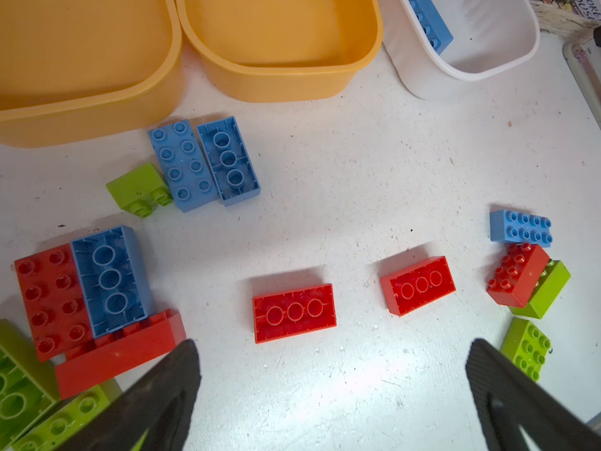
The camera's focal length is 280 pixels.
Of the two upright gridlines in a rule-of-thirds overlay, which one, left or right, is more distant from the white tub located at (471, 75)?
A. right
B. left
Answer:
B
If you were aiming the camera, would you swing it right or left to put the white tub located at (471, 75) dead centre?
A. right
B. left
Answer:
A
